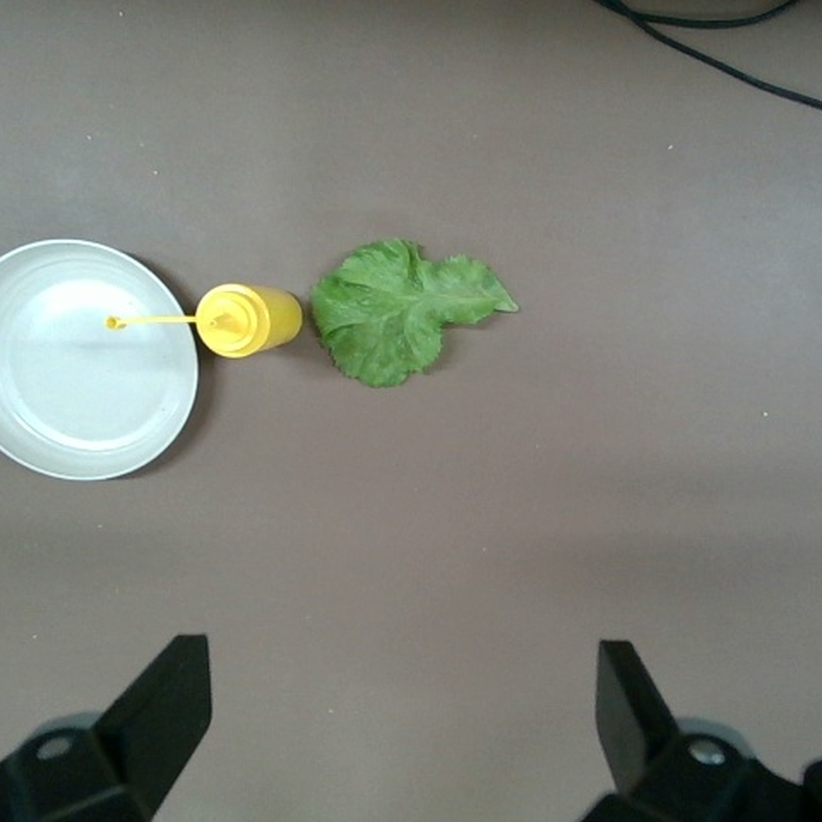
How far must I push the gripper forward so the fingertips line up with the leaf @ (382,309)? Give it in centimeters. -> The fingertips would draw level with the leaf @ (382,309) after a forward move of 40.3 cm.
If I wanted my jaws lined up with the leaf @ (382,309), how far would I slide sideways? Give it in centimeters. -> The lateral offset of the leaf @ (382,309) from the gripper fingertips is 4.4 cm left.
